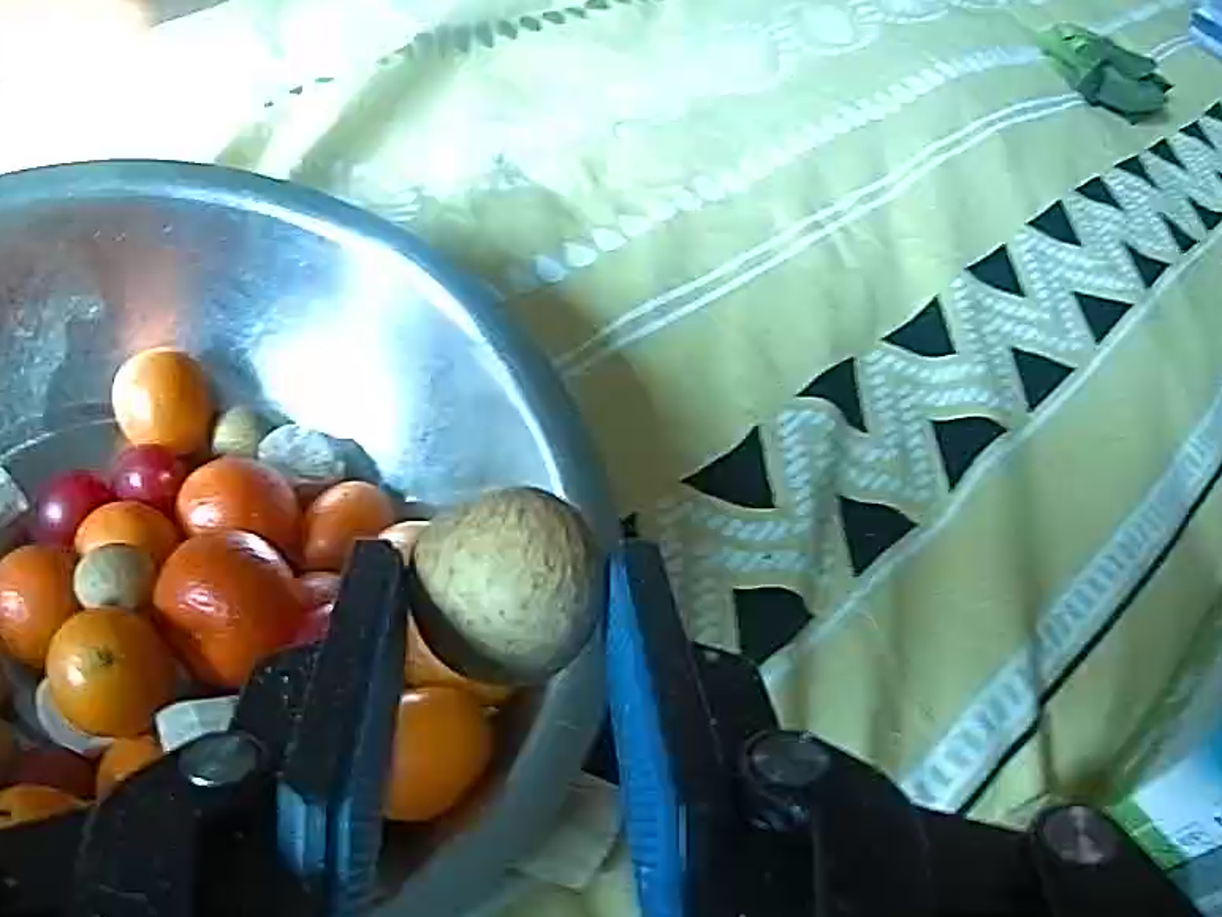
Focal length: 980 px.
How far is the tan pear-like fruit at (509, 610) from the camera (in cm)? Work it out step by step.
Actual size ~ 2.5 cm
Opposite edges: (490, 491), (522, 690)
Size in the image = sqrt((522 - 490)**2 + (690 - 491)**2) = 202 px
Depth = focal length * actual size / size in the image = 980 * 2.5 / 202 = 12.1 cm
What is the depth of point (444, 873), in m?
0.198
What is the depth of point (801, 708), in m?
0.287
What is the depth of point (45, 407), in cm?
33.3
